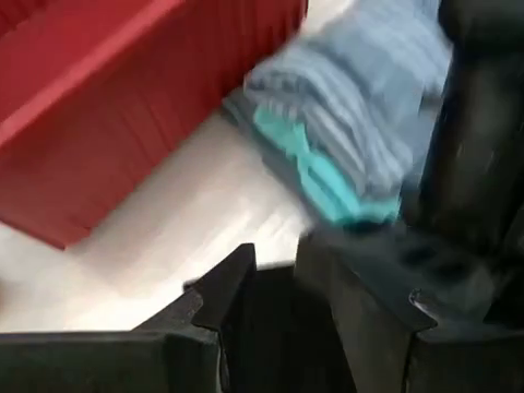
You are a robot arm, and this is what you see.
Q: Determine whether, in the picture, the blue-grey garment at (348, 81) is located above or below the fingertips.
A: above
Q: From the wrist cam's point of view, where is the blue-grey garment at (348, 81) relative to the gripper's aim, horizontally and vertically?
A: right 7.7 cm and up 4.7 cm
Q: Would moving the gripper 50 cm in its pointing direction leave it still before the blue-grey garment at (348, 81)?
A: no
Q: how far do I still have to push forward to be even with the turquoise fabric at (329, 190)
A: approximately 26.8 cm
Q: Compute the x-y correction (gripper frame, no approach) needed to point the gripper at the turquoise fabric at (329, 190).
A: right 6.5 cm and down 6.6 cm
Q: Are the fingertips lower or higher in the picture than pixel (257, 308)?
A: higher
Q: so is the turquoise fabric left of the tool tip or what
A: no
